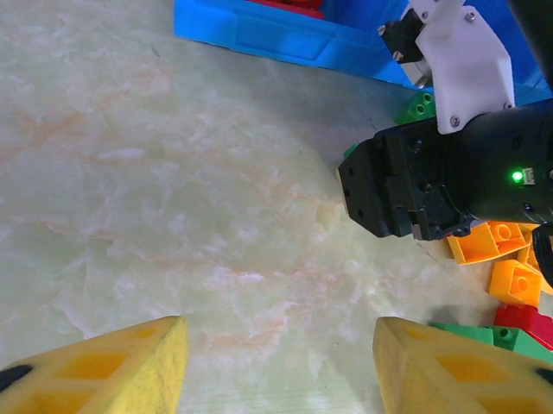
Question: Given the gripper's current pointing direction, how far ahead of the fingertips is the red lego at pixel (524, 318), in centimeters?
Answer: ~12.7 cm

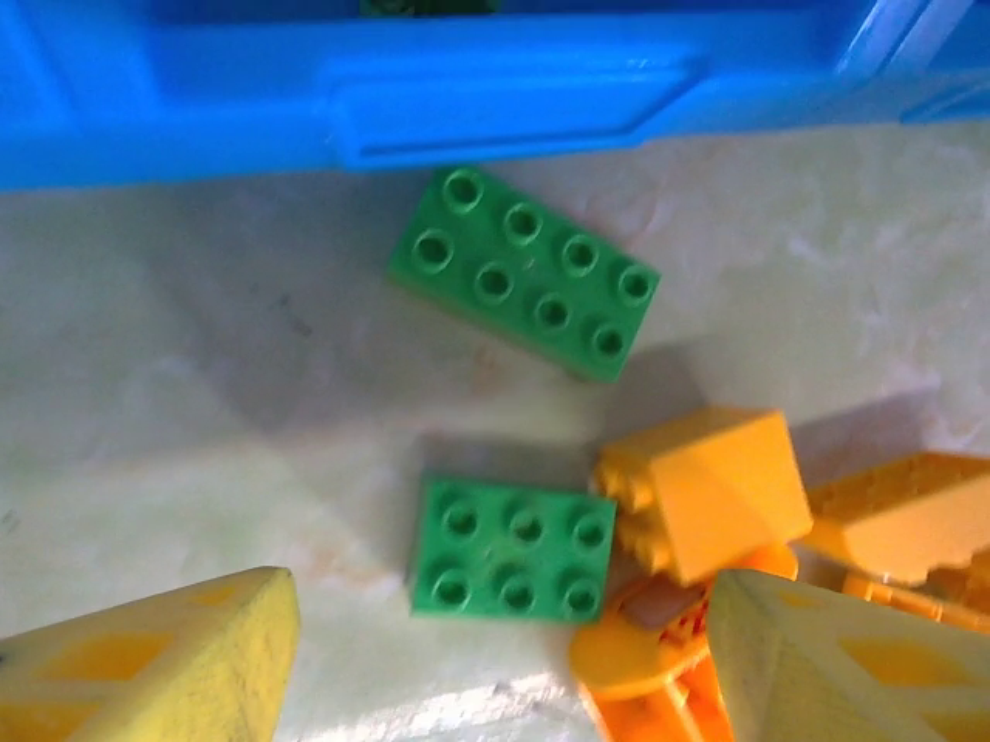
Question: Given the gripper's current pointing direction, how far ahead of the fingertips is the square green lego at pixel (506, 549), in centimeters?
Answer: ~3.7 cm

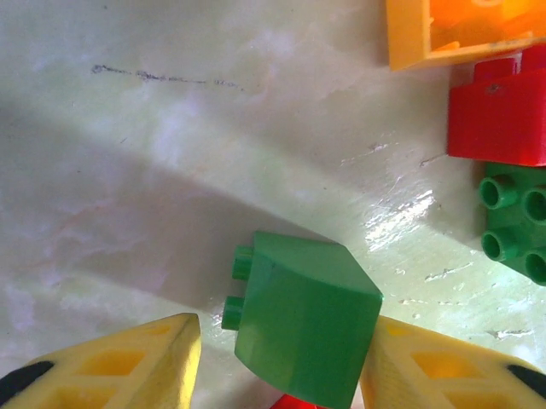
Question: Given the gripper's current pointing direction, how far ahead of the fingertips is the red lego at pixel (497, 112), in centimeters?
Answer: ~0.9 cm

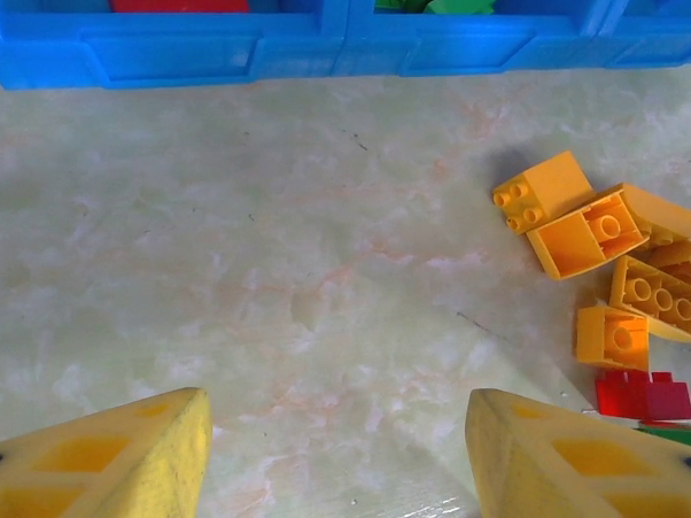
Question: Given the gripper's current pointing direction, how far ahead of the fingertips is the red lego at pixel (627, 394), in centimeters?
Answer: ~10.7 cm

